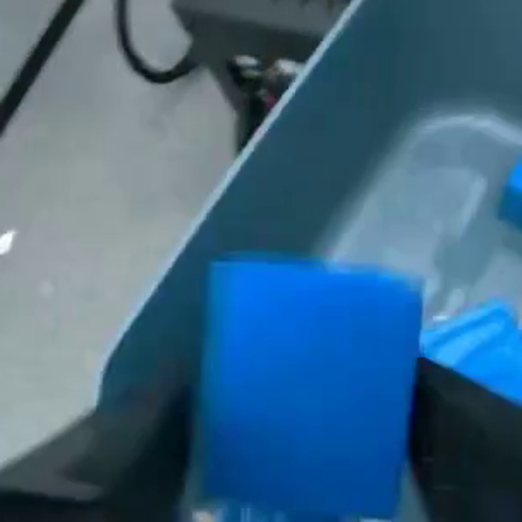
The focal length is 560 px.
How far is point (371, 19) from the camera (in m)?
0.19
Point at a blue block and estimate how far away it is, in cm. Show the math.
Position in the image: (309, 394)
Opposite edges: (297, 511), (318, 263)
Apparent size = √((318 - 297)² + (511 - 263)²) = 249 px
Real size ≈ 4.1 cm
Distance = focal length × real size / apparent size = 560 × 4.1 / 249 = 9.2 cm
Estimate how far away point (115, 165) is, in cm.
123.1
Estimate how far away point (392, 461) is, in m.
0.09
